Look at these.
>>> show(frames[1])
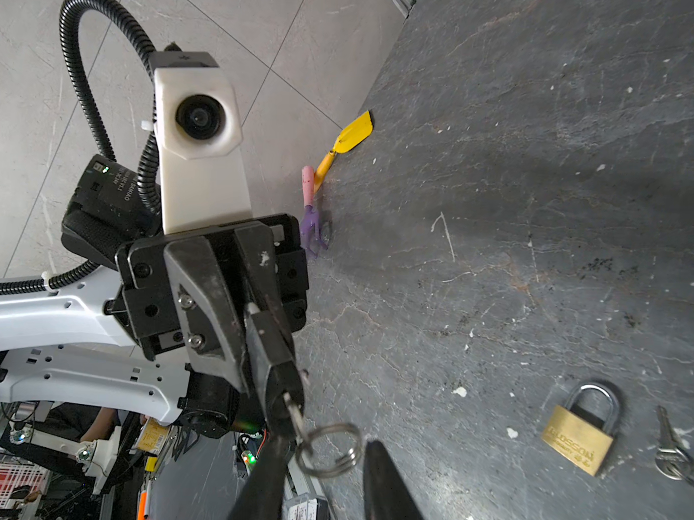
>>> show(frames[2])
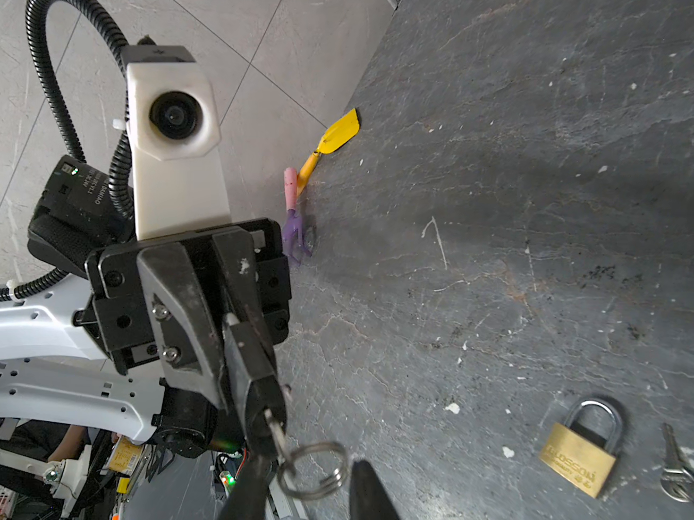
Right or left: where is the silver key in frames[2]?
right
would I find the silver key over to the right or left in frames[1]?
right
